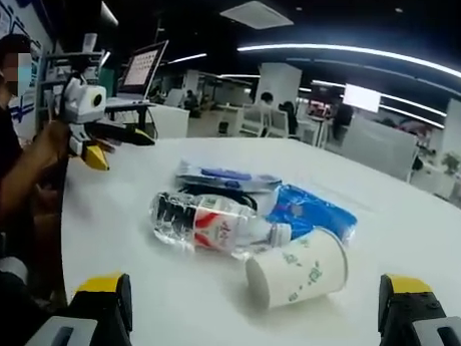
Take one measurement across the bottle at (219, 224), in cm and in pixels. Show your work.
Actual size ≈ 6.5 cm
Edges: (215, 250), (225, 198)
Size in the image = √((225 - 215)² + (250 - 198)²) = 53 px
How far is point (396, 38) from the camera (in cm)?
222.4
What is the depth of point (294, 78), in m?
4.59
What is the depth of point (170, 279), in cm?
19.6
